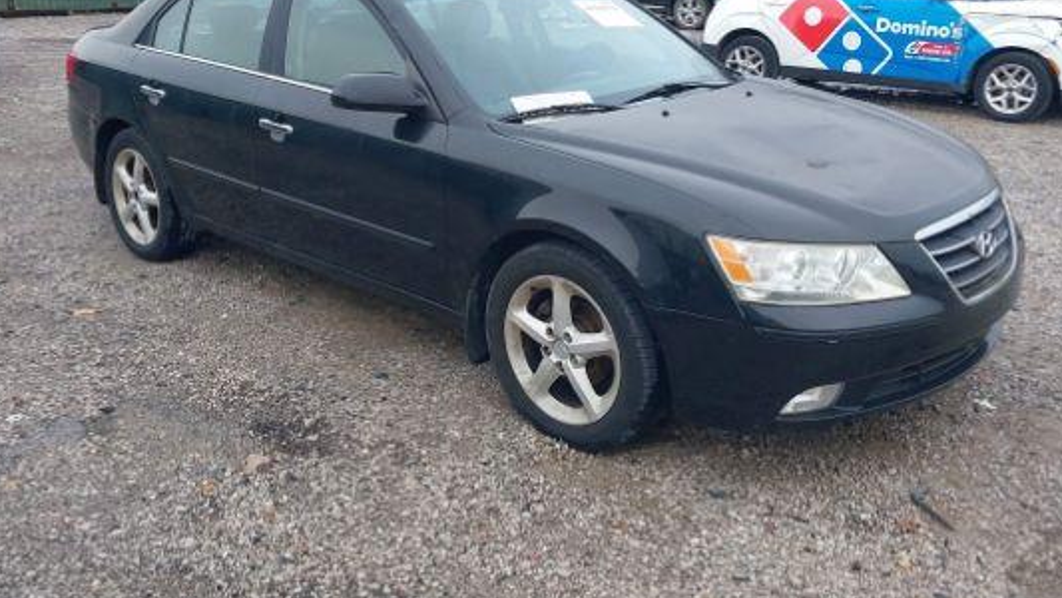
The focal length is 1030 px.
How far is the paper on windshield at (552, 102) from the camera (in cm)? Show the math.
Opposite edges: (511, 105), (591, 95)
Real span ≈ 30.3 cm
Span in pixels = √((591 - 511)² + (105 - 95)²) = 81 px
Depth = focal length · real span / span in pixels = 1030 · 30.3 / 81 = 385.3 cm
